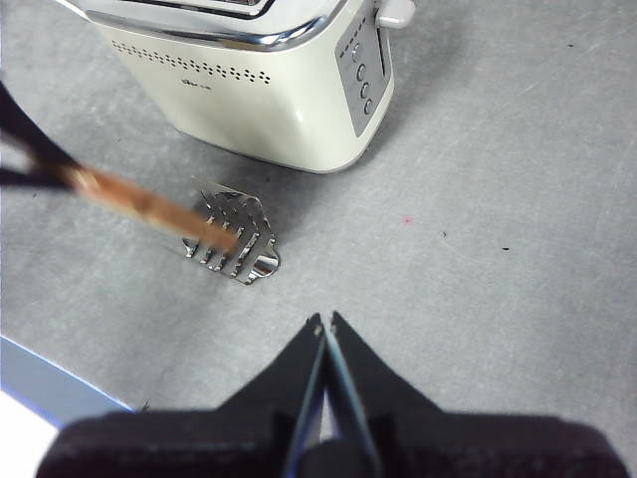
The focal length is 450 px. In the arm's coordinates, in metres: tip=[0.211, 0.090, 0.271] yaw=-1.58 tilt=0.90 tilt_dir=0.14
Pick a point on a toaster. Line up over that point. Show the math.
Toaster: at (282, 82)
Where the gripper would land: (385, 442)
Error right in the image ≈ -0.055 m
Error up in the image ≈ 0.233 m
Image right, in the arm's axes = (cos(yaw), sin(yaw)) = (cos(-1.58), sin(-1.58)) = (-0.009, -1.000)
Image up, in the arm's axes = (-sin(yaw), cos(yaw)) = (1.000, -0.009)
Move = error right · image right + error up · image up = -0.055 · (-0.009, -1.000) + 0.233 · (1.000, -0.009) = (0.233, 0.053) m
New position = tip + move = (0.211, 0.090) + (0.233, 0.053) = (0.444, 0.143) m
Length of the move = √(0.233² + 0.053²) = 0.239 m
Already lined up (within 0.02 m)? 0.239 ≥ 0.02, so no
